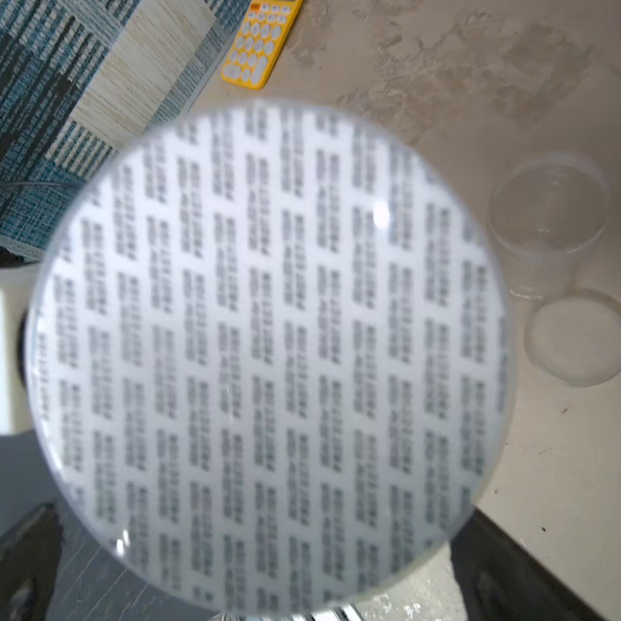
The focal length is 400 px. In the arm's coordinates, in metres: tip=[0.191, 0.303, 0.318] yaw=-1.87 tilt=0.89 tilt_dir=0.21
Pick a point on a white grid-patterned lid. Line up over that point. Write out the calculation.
White grid-patterned lid: at (267, 352)
Where the gripper would land: (259, 533)
Offset right in the picture: about 0.021 m
Offset up in the picture: about 0.034 m
Picture right, in the arm's axes = (cos(yaw), sin(yaw)) = (cos(-1.87), sin(-1.87)) = (-0.295, -0.956)
Picture up, in the arm's axes = (-sin(yaw), cos(yaw)) = (0.956, -0.295)
Move = offset right * picture right + offset up * picture up = 0.021 * (-0.295, -0.956) + 0.034 * (0.956, -0.295) = (0.026, -0.030) m
New position = tip + move = (0.191, 0.303) + (0.026, -0.030) = (0.217, 0.273) m
Distance to move = sqrt(0.026^2 + (-0.030)^2) = 0.040 m
Lined up to begin with (within 0.02 m)? 0.040 >= 0.02, so no
